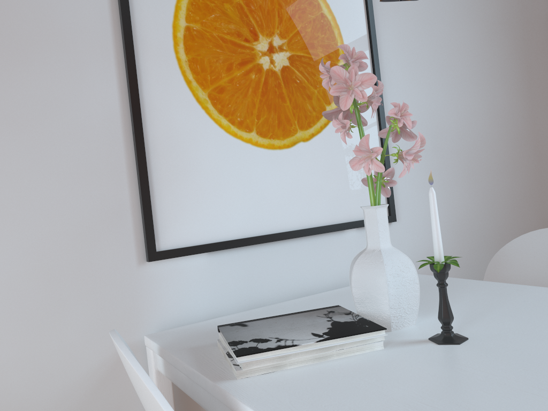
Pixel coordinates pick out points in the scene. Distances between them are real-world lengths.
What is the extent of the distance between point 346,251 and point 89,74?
0.85 m

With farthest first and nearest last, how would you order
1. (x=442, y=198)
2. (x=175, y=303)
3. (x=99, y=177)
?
1. (x=442, y=198)
2. (x=175, y=303)
3. (x=99, y=177)

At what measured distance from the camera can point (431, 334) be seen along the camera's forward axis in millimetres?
858

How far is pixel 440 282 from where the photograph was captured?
2.68 ft

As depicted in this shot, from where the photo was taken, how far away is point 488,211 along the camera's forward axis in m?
1.75

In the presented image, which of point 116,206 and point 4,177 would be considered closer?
point 4,177

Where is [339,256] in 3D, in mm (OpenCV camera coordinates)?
(234, 165, 1399)

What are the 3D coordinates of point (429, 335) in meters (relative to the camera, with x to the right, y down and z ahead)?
(0.31, 0.24, 0.85)

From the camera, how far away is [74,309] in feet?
3.39

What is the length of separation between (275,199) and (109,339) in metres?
0.54

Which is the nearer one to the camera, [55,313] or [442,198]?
[55,313]

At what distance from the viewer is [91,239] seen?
1.06 metres

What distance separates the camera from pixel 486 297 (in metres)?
1.08

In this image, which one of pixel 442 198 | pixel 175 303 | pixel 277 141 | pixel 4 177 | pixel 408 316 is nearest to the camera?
pixel 408 316

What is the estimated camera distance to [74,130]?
1054mm

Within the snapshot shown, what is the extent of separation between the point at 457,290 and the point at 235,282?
0.56 metres

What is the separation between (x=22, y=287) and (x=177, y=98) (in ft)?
1.81

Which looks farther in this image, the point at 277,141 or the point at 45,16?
the point at 277,141

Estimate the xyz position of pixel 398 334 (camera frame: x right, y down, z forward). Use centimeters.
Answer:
(26, 25, 88)

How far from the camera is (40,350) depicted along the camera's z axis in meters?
1.00

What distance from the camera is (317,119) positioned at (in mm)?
1373

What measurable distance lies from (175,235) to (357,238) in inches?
22.9

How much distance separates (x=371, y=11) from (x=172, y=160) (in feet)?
2.71
